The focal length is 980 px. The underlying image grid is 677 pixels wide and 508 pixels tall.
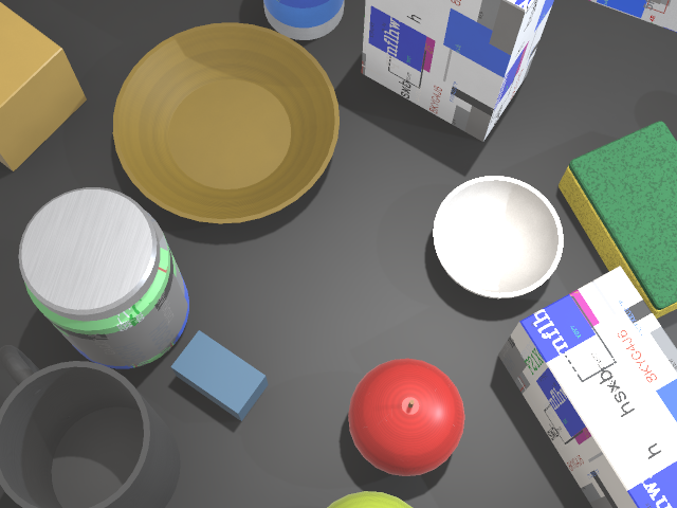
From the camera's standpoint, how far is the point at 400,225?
0.626 metres

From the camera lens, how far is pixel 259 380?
56.6 cm

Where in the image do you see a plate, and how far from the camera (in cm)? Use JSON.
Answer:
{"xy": [225, 123], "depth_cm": 64.6}

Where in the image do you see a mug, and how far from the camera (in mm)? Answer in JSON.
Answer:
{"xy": [80, 439], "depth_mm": 574}

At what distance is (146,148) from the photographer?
2.065ft

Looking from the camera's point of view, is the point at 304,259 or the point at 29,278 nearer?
the point at 29,278

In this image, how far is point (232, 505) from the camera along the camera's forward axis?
56.5 centimetres

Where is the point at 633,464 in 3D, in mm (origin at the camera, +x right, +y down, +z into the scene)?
(152, 108, 501)

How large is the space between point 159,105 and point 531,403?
0.998 feet

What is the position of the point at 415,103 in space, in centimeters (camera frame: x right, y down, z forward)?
(5.1, -10.1, 65.5)

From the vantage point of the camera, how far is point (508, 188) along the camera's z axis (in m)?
0.613

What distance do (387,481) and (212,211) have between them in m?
0.195

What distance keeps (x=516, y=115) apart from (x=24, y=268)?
334mm

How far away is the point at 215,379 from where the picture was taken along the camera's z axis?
0.566 meters

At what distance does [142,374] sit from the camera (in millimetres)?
591

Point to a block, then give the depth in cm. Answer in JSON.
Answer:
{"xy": [220, 375], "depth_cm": 56.7}

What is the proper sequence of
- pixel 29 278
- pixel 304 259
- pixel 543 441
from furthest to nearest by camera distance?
pixel 304 259, pixel 543 441, pixel 29 278

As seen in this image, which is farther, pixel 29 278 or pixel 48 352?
pixel 48 352

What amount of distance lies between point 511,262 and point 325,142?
0.140 m

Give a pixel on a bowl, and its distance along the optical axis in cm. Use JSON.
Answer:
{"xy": [497, 237], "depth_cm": 61.9}

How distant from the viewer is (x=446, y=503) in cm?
56.6
